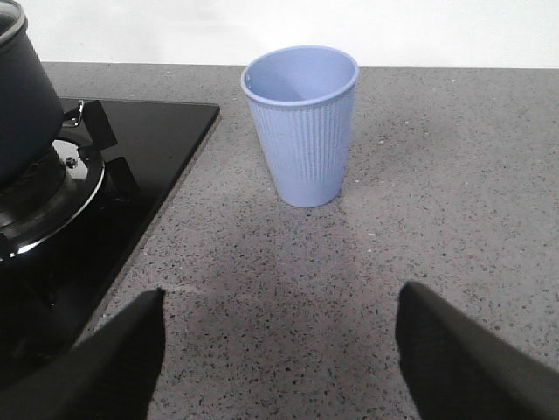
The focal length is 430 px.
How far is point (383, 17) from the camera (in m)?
0.47
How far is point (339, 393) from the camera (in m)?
0.24
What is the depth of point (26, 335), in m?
0.29
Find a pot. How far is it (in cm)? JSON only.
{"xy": [31, 114], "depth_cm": 32.2}
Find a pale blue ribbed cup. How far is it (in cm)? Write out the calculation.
Position in the image: (300, 87)
Edge pixels: (290, 47), (338, 193)
Apparent size = √((338 − 290)² + (193 − 47)²) = 154 px
Physical size ≈ 12.1 cm
Depth = focal length × physical size ÷ apparent size = 430 × 12.1 ÷ 154 = 33.8 cm
